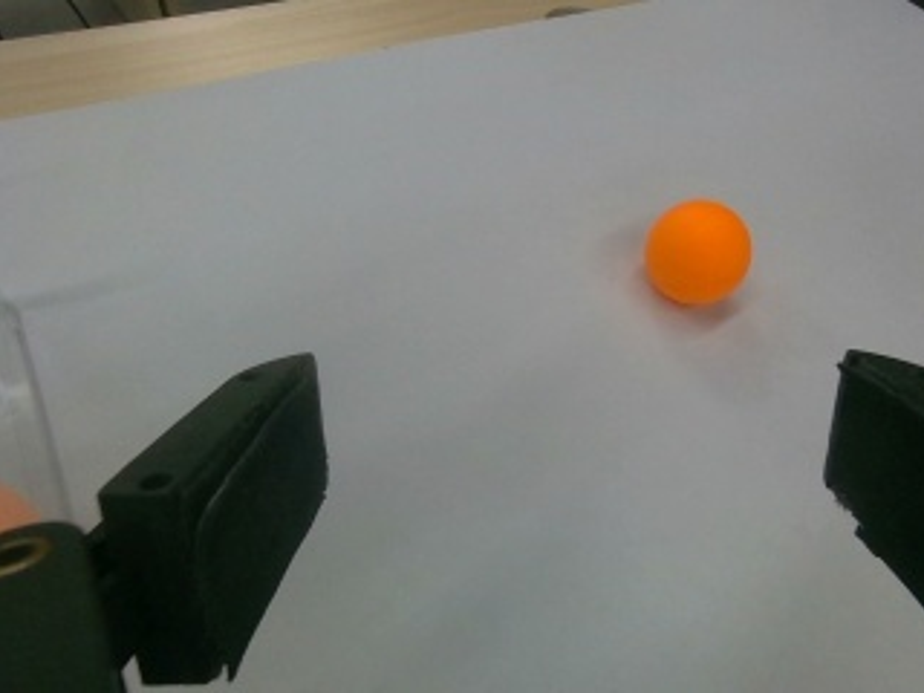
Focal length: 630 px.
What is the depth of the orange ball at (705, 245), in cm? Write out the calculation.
Real size: about 3.8 cm
Edges: (660, 290), (736, 215)
Size in the image = sqrt((736 - 660)^2 + (290 - 215)^2) = 107 px
Distance = focal length * real size / size in the image = 630 * 3.8 / 107 = 22.4 cm
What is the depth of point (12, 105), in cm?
29.1
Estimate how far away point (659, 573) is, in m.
0.183
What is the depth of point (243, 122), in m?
0.272
